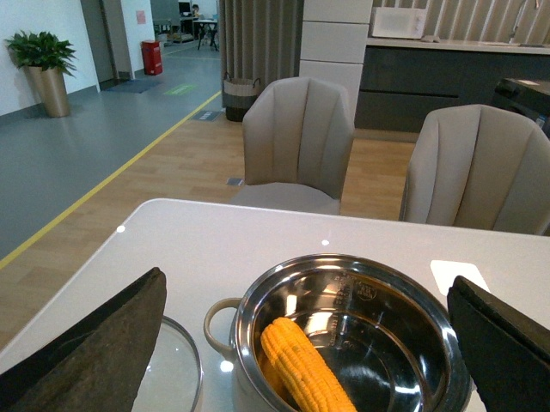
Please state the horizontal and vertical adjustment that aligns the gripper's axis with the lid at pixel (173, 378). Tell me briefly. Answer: It's 14.1 centimeters left and 34.4 centimeters down.
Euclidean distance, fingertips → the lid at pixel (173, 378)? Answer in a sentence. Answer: The straight-line distance between the gripper tips and the lid at pixel (173, 378) is 42.3 centimeters.
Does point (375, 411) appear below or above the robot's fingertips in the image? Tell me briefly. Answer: In the image, point (375, 411) is below the robot's fingertips.
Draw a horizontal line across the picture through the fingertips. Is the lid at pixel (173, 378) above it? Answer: No.
